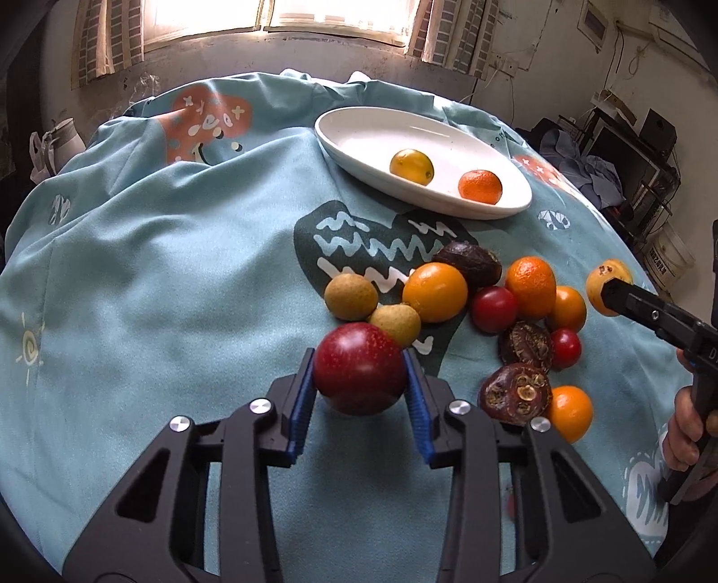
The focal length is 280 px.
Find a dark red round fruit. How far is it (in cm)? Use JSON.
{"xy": [360, 365], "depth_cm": 9.7}
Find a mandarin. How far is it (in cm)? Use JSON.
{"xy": [480, 187], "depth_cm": 22.7}
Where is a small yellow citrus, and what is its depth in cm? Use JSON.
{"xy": [412, 168], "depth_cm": 21.8}
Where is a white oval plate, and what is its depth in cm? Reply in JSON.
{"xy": [360, 130], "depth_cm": 31.9}
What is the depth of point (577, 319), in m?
0.158
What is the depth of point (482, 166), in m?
0.330
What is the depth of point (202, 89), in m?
0.225
